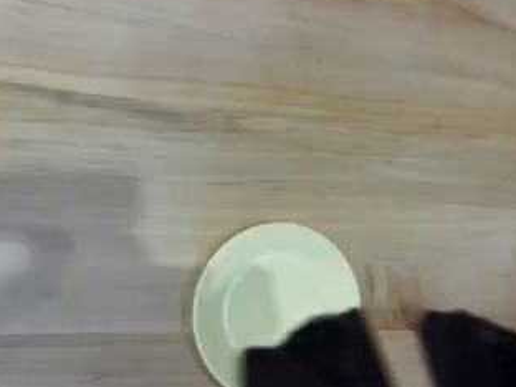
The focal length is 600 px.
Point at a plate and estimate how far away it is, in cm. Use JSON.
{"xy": [277, 281], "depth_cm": 38.2}
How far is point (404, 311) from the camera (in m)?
0.422
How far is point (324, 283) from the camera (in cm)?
39.2
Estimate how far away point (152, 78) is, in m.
0.355
